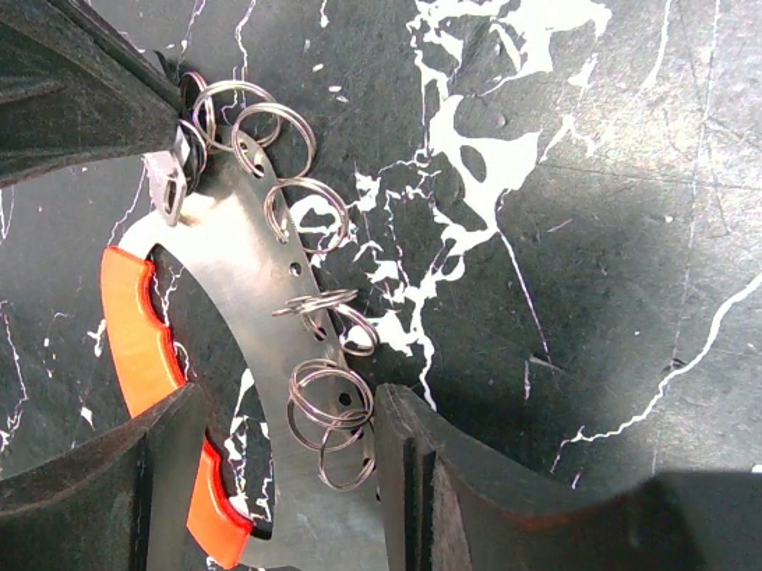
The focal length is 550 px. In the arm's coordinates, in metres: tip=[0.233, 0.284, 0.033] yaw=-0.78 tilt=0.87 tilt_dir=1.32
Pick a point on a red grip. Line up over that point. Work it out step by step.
Red grip: pixel (141, 346)
Going straight down, the gripper lands at: (315, 381)
Error right in the picture ≈ -0.066 m
Error up in the picture ≈ 0.005 m
Picture right, in the arm's axes = (cos(yaw), sin(yaw)) = (cos(-0.78), sin(-0.78)) = (0.711, -0.703)
Picture up, in the arm's axes = (-sin(yaw), cos(yaw)) = (0.703, 0.711)
Move = error right · picture right + error up · picture up = -0.066 · (0.711, -0.703) + 0.005 · (0.703, 0.711) = (-0.043, 0.050) m
Target = tip + move = (0.233, 0.284) + (-0.043, 0.050) = (0.190, 0.334) m
Length of the move = √((-0.043)² + 0.050²) = 0.066 m
Lined up before moving (within 0.02 m)? 0.066 ≥ 0.02, so no
